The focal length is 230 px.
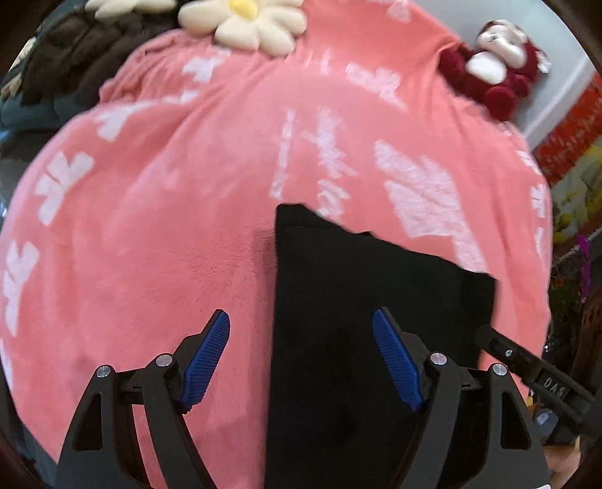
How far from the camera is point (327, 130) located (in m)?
0.308

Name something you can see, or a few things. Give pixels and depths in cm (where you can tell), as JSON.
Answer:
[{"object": "black folded garment", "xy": [361, 301], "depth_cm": 17.6}, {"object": "pink blanket", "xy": [169, 225], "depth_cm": 18.4}, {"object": "dark padded jacket", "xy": [75, 56]}, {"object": "daisy-shaped cushion", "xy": [245, 18]}]

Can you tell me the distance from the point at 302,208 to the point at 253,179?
0.206 feet

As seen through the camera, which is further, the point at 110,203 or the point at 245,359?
the point at 110,203

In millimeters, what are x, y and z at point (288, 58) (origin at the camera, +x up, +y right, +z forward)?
(616, -39, 547)

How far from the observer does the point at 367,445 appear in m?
0.125

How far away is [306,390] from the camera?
14.0cm

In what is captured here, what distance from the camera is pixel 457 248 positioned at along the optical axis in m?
0.274

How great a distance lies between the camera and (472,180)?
530 mm

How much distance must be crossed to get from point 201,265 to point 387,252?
161 mm

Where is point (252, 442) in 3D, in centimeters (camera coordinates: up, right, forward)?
(-13.8, -3.5, 12.5)

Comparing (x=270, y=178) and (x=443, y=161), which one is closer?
(x=270, y=178)

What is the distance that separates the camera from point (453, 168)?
47.1cm

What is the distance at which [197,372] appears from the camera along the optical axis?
0.070m

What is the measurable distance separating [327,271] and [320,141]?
7.63 inches

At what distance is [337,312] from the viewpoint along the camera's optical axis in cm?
16.8

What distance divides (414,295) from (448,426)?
0.541 feet

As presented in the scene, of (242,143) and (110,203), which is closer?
(110,203)
